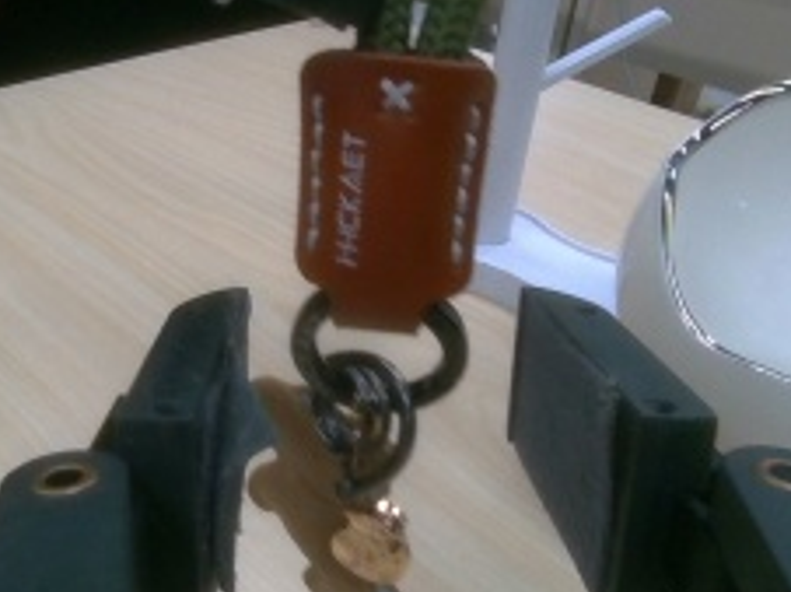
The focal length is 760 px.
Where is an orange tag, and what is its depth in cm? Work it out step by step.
Position in the image: (393, 113)
Opposite edges: (390, 327), (398, 57)
Size in pixels = √((398 − 390)² + (327 − 57)²) = 270 px
Real size ≈ 3.5 cm
Distance = focal length × real size / size in pixels = 760 × 3.5 / 270 = 9.9 cm
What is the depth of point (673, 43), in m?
1.580
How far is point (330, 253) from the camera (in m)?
0.099
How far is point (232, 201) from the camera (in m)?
0.370
